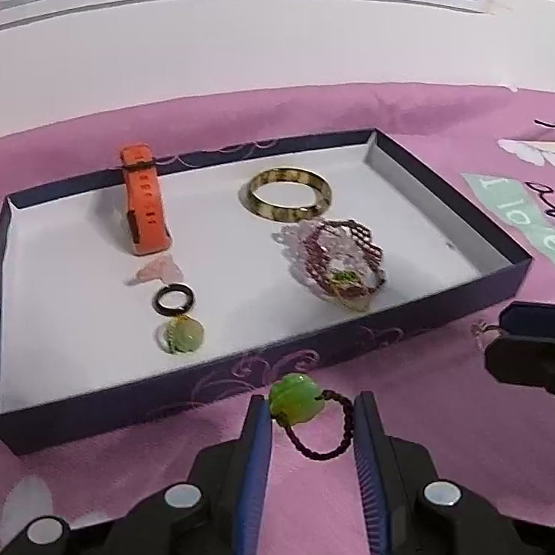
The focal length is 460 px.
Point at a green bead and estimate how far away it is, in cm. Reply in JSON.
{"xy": [295, 400], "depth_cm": 12.3}
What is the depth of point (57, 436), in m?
0.170
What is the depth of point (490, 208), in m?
0.349
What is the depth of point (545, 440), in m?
0.197
